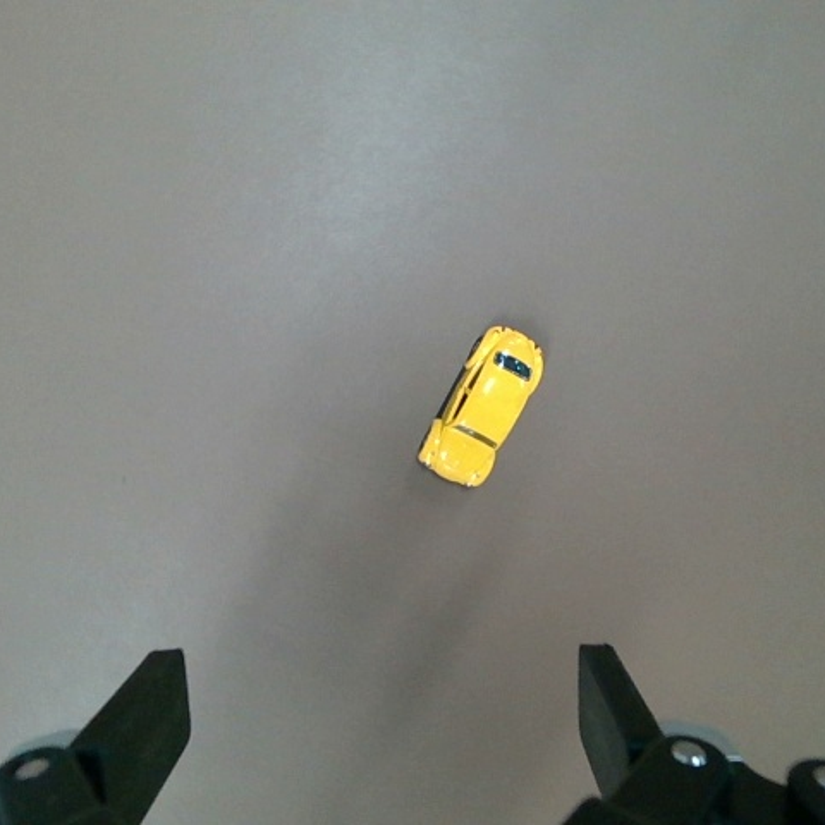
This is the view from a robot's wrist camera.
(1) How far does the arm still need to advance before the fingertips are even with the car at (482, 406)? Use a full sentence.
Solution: For the fingertips to be even with the car at (482, 406), the arm must advance 25.6 cm.
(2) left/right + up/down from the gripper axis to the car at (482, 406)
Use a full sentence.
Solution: The alignment correction needed for the car at (482, 406) in the gripper frame is 4.6 cm right and 3.6 cm up.
